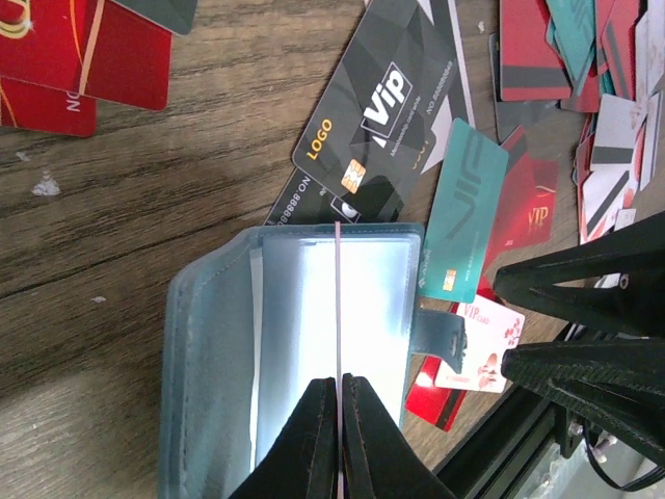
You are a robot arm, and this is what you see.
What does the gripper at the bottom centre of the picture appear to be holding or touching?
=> A thin, pale pink strip, possibly a card seen edge-on
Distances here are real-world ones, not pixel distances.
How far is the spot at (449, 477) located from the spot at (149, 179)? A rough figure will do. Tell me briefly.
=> ~0.26 metres
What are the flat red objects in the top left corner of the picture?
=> They are red plastic cards.
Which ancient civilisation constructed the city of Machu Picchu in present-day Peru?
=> The Inca civilisation constructed Machu Picchu.
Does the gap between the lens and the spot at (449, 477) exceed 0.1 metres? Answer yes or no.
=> Yes.
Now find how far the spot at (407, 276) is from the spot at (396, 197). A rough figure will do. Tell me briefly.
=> About 0.04 metres, straight-line.
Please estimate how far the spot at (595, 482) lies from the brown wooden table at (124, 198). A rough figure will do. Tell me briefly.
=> Best guess: 0.56 metres.
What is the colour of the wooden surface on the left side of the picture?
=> Brown
